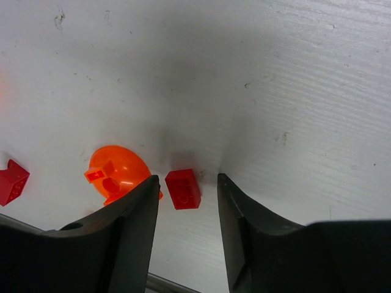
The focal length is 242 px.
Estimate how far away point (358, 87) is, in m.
0.111
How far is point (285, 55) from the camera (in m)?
0.113
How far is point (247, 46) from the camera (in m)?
0.115
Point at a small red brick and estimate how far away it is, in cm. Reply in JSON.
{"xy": [183, 189], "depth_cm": 14.8}
